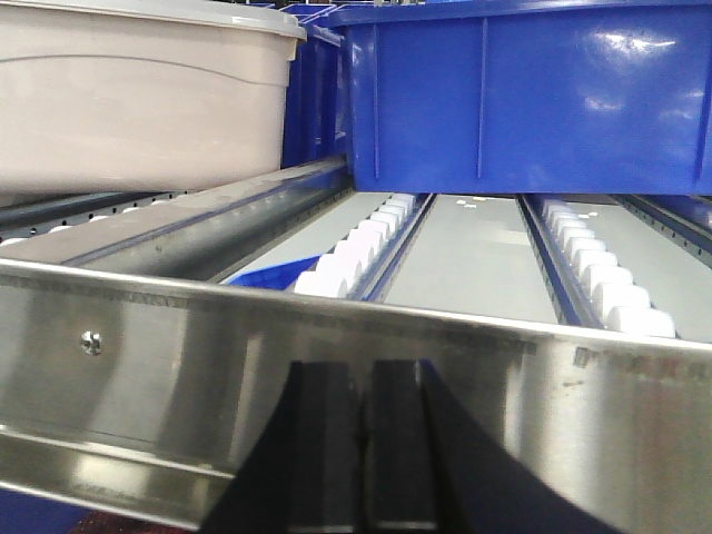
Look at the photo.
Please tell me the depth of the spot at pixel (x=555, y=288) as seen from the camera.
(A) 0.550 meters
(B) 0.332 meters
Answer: B
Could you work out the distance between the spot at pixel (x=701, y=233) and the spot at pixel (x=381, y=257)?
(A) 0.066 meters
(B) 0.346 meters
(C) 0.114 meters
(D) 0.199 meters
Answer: B
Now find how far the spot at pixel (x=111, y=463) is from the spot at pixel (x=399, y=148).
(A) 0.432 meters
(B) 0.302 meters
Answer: A
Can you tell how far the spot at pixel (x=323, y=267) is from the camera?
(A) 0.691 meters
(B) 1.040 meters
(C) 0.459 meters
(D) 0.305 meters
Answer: D
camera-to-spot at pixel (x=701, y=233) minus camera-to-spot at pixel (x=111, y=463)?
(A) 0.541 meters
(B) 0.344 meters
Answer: B
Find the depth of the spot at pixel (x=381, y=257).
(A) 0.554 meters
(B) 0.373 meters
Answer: B
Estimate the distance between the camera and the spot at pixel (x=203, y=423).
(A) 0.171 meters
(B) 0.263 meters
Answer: A
